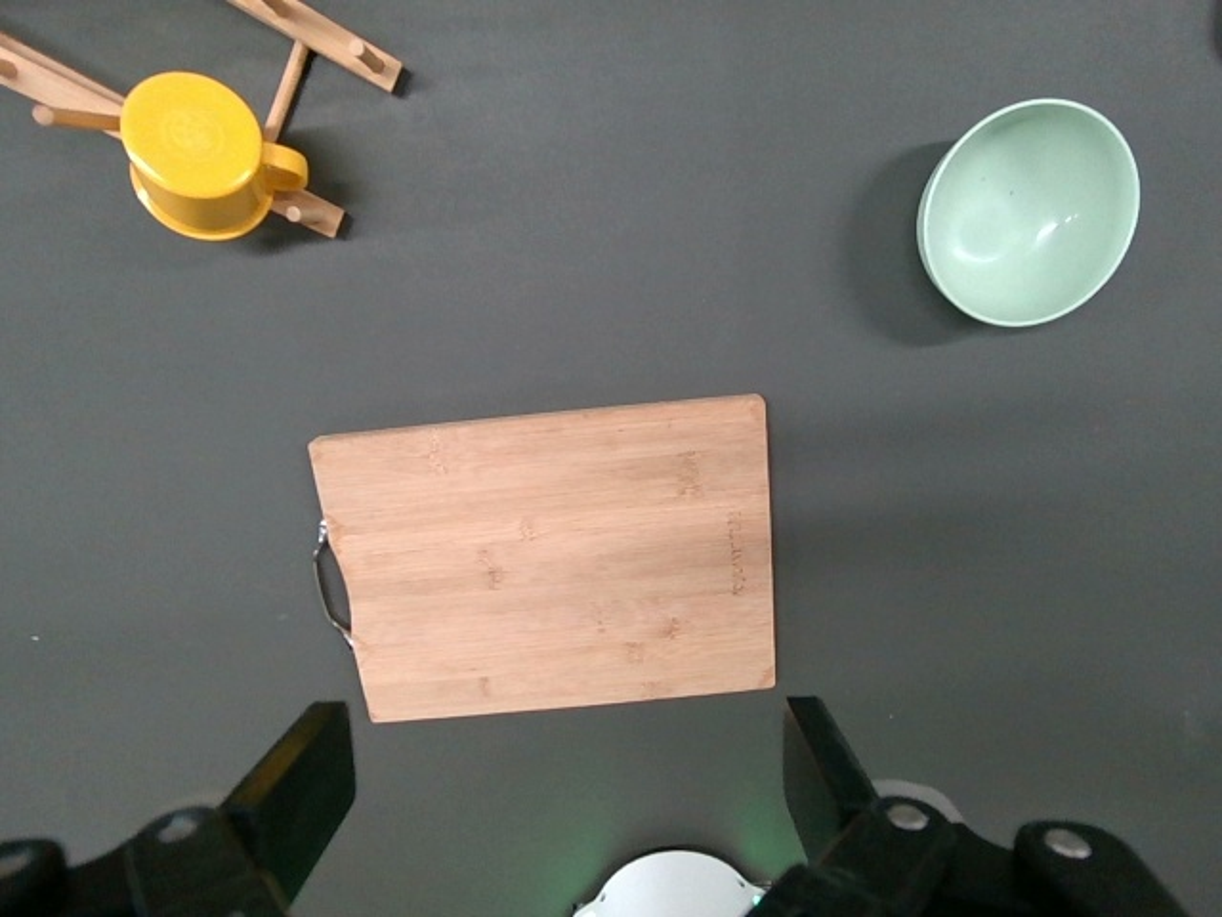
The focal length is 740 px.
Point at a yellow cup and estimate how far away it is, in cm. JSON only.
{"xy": [193, 153], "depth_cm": 38.8}
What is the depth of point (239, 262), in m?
0.51
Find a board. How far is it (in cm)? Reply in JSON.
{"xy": [547, 558], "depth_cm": 55.9}
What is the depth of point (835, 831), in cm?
11.4
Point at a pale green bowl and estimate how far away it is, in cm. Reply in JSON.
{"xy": [1032, 213], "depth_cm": 49.2}
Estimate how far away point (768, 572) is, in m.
0.56
